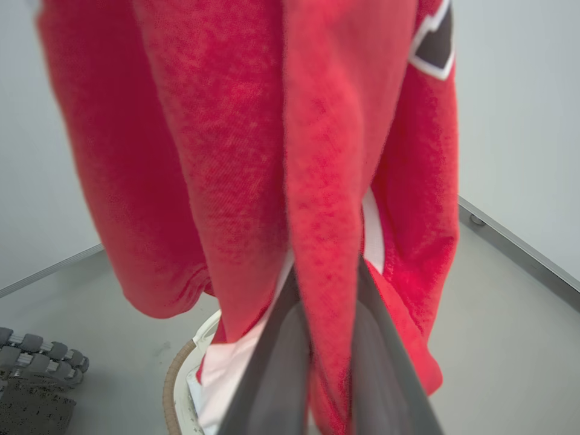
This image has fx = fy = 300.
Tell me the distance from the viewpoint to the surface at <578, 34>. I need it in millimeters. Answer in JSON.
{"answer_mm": 328}
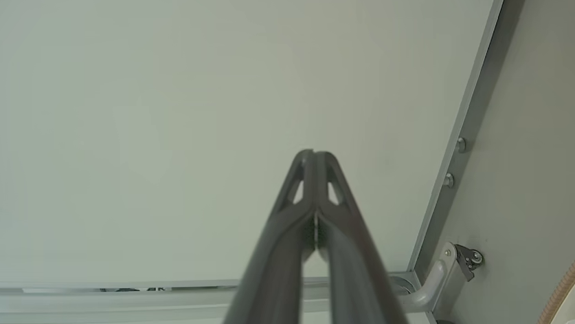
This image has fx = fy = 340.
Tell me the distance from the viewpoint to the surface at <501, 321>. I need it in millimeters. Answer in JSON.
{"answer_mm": 682}
